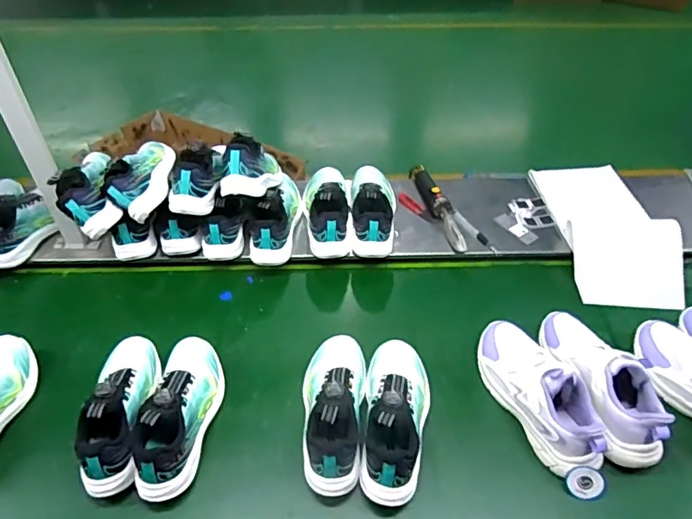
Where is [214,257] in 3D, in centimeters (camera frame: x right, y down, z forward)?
(-25.3, -0.4, 96.4)

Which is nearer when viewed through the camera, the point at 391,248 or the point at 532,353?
the point at 532,353

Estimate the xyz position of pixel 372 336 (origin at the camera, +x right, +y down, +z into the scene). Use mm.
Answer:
(45, 133, 886)

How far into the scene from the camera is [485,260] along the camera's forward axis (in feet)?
3.278

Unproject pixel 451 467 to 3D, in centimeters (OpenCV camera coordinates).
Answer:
(14.8, 29.2, 72.3)

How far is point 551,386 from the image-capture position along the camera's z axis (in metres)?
0.706

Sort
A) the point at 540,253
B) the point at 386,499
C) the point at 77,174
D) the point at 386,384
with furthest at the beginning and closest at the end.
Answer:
the point at 540,253, the point at 77,174, the point at 386,384, the point at 386,499

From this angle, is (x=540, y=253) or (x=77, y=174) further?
(x=540, y=253)

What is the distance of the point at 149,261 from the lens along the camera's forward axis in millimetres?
983

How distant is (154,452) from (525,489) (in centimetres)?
49.8

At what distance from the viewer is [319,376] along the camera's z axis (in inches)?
30.82

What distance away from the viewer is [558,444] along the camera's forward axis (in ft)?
2.312

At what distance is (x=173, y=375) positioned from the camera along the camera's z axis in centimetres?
73.4

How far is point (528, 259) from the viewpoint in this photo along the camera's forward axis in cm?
100.2

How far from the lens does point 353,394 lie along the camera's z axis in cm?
72.9

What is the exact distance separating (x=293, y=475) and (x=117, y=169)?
1.964ft

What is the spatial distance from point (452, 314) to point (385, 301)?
0.393 feet

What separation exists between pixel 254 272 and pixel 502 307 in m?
0.475

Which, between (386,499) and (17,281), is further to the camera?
(17,281)

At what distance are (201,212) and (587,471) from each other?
0.712m

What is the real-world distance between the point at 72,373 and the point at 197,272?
0.951ft

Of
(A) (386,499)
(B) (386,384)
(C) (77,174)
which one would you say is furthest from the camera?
(C) (77,174)

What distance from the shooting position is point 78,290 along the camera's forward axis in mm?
1037
